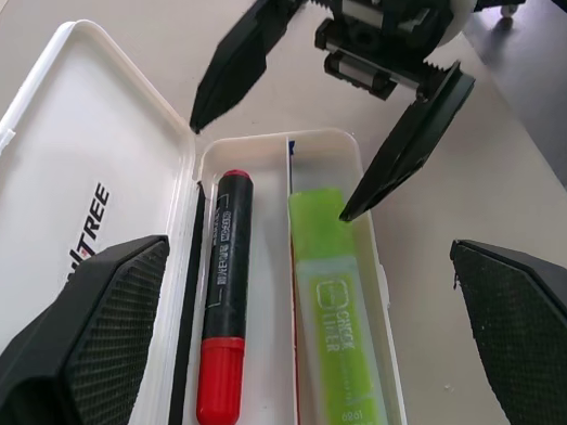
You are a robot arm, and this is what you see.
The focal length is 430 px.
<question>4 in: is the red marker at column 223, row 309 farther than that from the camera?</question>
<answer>Yes</answer>
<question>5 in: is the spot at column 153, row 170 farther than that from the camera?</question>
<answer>Yes</answer>
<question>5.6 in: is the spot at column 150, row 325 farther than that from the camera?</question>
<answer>No</answer>
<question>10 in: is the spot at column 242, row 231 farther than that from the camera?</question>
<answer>No</answer>
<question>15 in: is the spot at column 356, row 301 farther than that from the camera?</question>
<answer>No</answer>
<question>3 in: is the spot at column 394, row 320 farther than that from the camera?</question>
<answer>Yes</answer>
